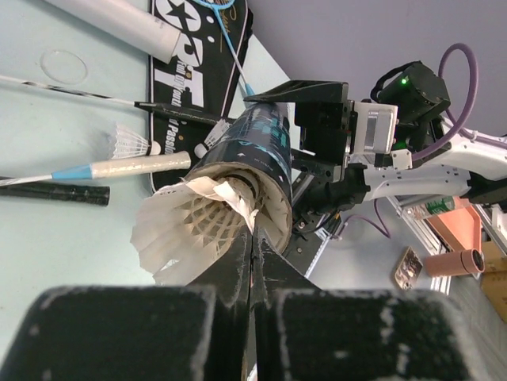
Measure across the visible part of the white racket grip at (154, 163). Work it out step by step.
Physical span ≈ 15.6 cm
Opposite edges: (92, 171), (190, 159)
Span in pixels = √((190 − 92)² + (171 − 159)²) = 99 px
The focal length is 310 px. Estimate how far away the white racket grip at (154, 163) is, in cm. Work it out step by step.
Distance = focal length × physical span ÷ span in pixels = 310 × 15.6 ÷ 99 = 48.8 cm
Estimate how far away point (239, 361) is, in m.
0.070
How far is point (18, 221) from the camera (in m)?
0.401
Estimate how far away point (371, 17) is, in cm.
71.7
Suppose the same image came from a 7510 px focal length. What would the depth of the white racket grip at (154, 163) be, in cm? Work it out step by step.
Distance = focal length × physical span ÷ span in pixels = 7510 × 15.6 ÷ 99 = 1183.4 cm
